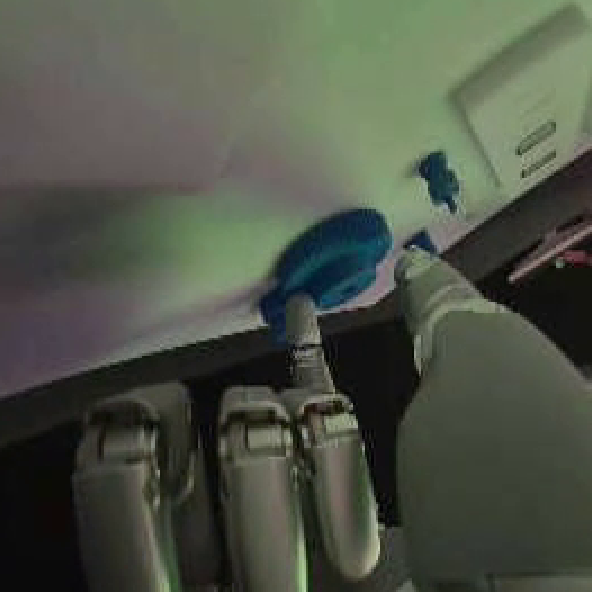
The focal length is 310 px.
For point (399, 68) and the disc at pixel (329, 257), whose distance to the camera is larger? The disc at pixel (329, 257)
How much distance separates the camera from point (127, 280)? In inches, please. 4.0 inches
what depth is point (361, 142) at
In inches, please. 3.8 inches
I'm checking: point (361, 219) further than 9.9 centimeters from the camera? Yes
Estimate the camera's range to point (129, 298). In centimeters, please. 11.1 centimeters
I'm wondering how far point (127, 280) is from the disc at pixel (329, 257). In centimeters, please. 8.2 centimeters
